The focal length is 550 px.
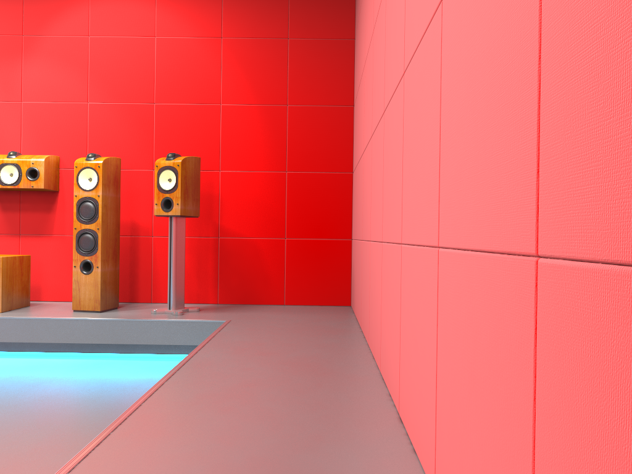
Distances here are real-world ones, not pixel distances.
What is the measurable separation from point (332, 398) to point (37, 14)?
3.87 m

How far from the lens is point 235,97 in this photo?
13.5 ft

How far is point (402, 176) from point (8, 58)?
12.4 ft

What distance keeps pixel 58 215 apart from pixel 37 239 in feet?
0.80

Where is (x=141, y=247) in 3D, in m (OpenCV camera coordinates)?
(-1.31, 0.08, 4.11)

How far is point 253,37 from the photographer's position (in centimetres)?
410

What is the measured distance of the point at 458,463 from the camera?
919 mm

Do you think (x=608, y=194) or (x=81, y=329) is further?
(x=81, y=329)

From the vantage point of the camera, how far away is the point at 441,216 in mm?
1074

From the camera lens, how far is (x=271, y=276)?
410 cm

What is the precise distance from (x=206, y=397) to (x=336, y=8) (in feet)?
10.7

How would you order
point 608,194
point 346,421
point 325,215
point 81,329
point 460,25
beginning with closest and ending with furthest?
1. point 608,194
2. point 460,25
3. point 346,421
4. point 81,329
5. point 325,215

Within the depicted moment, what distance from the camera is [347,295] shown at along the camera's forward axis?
410 centimetres

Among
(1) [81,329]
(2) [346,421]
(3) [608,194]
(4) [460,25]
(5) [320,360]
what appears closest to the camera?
(3) [608,194]

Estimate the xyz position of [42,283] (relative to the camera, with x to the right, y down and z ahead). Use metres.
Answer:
(-2.05, 0.35, 4.12)

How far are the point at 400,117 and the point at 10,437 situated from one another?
6.00ft

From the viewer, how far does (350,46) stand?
4.10m

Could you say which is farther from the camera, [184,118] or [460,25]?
[184,118]

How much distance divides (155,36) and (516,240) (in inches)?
159

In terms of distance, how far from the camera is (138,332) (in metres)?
3.32

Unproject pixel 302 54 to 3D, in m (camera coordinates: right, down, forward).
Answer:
(-0.10, -1.37, 4.10)

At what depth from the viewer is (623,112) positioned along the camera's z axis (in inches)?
16.9

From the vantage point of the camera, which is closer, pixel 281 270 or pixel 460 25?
pixel 460 25
